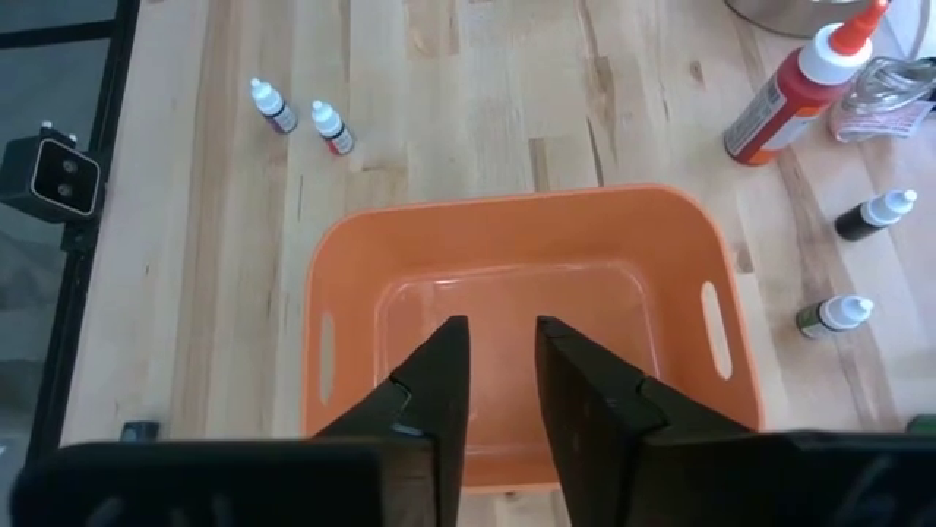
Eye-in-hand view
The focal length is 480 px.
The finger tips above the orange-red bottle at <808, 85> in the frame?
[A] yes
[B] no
B
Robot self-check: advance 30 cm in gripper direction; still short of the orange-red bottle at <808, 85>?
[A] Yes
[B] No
B
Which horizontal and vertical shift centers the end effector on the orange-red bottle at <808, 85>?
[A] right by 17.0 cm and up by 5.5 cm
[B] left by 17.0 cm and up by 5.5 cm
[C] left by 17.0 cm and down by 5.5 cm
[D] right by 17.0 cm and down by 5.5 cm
A
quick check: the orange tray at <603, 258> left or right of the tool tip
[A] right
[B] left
A
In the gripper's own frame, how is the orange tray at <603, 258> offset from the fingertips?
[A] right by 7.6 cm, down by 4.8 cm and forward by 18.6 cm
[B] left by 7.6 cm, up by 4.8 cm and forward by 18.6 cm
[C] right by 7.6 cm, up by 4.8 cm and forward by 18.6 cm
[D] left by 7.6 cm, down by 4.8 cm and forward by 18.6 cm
A
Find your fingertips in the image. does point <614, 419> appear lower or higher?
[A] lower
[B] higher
A
